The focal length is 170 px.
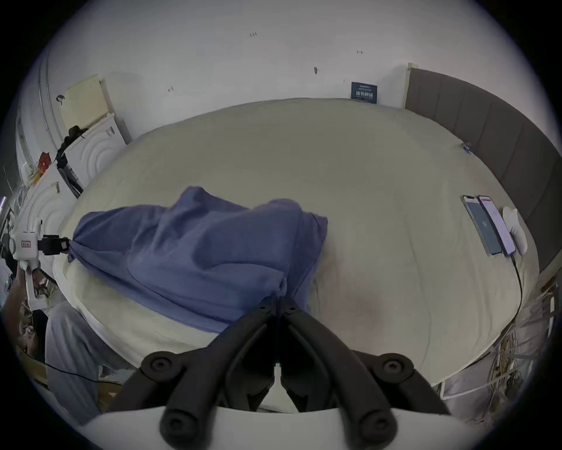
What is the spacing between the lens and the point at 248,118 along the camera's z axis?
542mm

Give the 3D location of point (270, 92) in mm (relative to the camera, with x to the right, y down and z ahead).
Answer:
(-65, -816, 807)

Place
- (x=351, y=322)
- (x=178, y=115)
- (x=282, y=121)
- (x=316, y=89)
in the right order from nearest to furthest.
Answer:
(x=351, y=322)
(x=282, y=121)
(x=316, y=89)
(x=178, y=115)

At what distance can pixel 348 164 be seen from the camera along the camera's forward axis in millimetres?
280

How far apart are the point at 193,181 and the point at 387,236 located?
343 millimetres

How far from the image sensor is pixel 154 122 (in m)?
0.900

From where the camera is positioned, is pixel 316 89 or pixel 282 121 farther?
pixel 316 89

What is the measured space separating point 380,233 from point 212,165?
336 millimetres

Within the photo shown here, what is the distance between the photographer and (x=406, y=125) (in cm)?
42.4

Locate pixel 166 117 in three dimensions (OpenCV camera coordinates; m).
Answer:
(-0.878, -0.819, 0.892)

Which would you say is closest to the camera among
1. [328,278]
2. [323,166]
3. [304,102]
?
[328,278]

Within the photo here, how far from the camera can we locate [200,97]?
81.0 cm

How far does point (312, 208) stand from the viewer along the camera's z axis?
221mm

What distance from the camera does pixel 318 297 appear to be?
15.8 cm

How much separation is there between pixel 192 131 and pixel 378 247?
29.19 inches

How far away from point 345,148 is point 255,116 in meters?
0.416

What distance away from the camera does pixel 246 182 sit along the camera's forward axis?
0.268 meters

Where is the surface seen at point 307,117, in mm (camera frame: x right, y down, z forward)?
(88, -361, 477)

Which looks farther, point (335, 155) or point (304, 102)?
point (304, 102)

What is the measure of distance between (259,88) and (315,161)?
89.6cm

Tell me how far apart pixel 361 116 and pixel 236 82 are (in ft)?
2.599

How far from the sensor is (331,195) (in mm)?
233

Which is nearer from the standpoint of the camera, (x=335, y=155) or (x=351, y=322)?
(x=351, y=322)
